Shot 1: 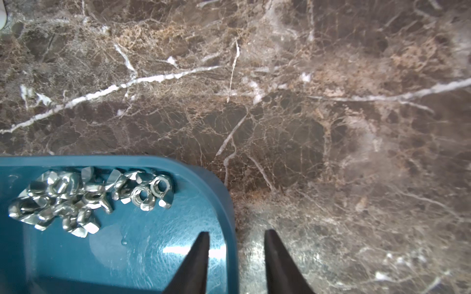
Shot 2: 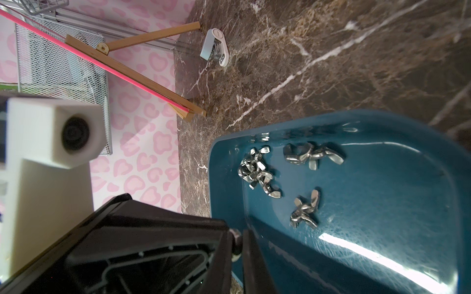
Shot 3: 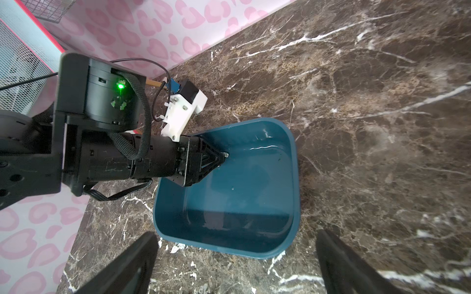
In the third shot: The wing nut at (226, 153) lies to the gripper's left.
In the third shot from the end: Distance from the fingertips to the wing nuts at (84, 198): 15.8 centimeters.
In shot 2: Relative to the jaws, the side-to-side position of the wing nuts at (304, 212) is 7.7 centimeters to the right.
